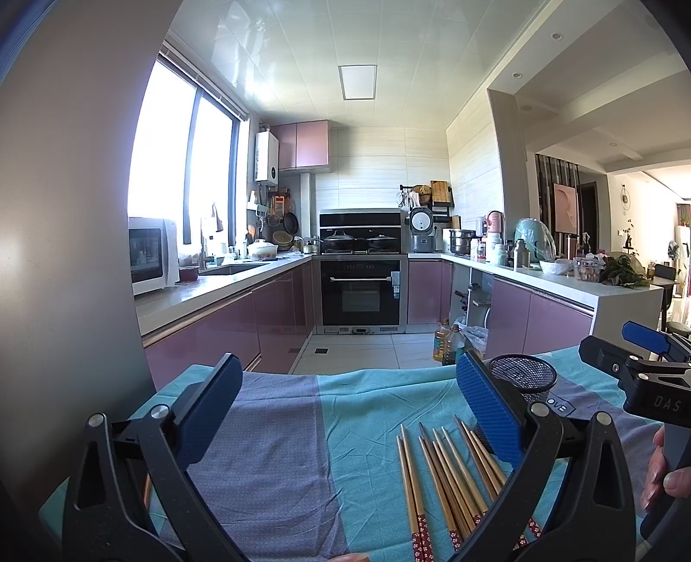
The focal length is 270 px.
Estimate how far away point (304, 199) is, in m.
2.78
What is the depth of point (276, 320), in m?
1.43
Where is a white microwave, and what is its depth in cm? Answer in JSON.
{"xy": [154, 270], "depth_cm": 68.6}
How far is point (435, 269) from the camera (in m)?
2.32
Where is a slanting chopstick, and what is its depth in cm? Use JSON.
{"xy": [401, 455], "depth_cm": 23.1}
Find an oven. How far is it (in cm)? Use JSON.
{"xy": [361, 291], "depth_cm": 242.7}
